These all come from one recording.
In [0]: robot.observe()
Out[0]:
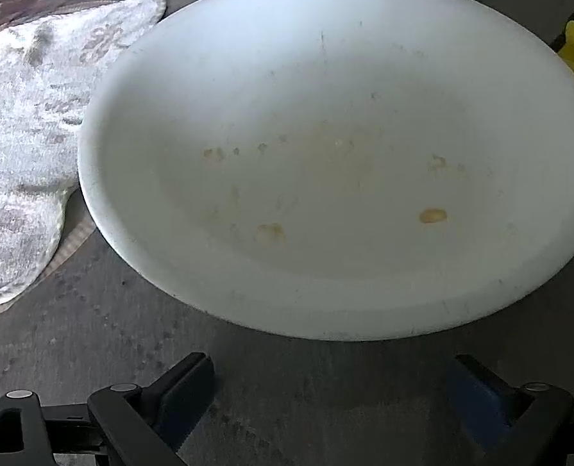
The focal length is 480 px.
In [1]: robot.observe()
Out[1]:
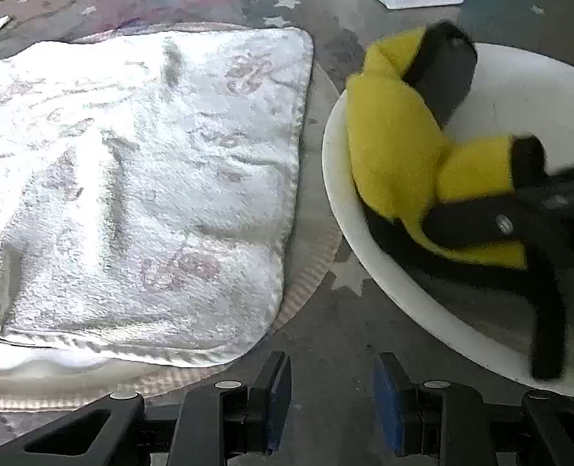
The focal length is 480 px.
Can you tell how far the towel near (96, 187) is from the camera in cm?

I'd estimate 25.0 centimeters.

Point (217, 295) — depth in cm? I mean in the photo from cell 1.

Close to 21.3 centimeters.

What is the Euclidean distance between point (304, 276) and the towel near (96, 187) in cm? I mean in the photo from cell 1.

Just about 12.6 centimeters.

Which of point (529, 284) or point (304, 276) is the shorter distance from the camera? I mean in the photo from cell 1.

Point (529, 284) is nearer the lens.

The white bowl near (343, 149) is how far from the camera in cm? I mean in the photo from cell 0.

I'd estimate 22.3 centimeters.

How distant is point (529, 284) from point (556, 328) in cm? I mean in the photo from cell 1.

Around 1.9 centimeters.

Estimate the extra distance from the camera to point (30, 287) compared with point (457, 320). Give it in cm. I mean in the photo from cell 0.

The gap is 6.5 centimeters.

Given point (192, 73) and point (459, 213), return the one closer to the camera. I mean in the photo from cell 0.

Point (459, 213), I think.

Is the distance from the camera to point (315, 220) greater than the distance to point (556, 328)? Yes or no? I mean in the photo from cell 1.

Yes

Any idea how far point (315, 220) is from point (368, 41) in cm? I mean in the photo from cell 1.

Around 18.8 centimeters.

